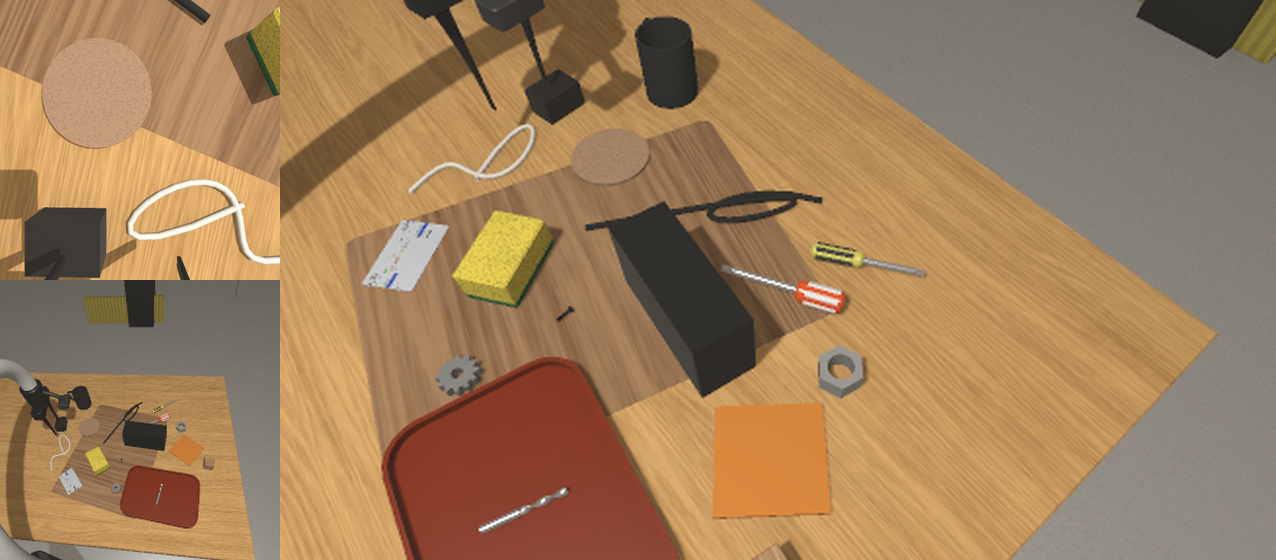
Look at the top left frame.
Q: I wonder if the coaster at pixel (97,93) is further away from the camera than the block at pixel (67,239). (yes/no)
A: Yes.
Q: quick q: point (256,263) under 10cm from the cam? (yes/no)
A: No.
Q: What's the distance to point (103,100) from the camera position in centimeters? Round it. Digits only.
A: 18
Q: the depth at point (143,33) in centimeters? Round it. Digits only.
A: 18
